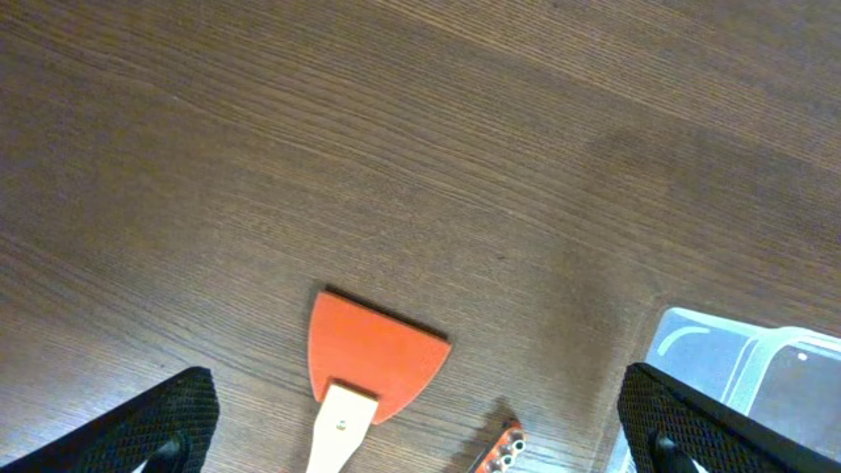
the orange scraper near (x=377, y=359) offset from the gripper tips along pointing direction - 15.5 centimeters.
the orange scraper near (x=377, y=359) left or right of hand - Left.
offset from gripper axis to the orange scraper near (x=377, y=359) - 3.0 centimeters left, 13.1 centimeters down.
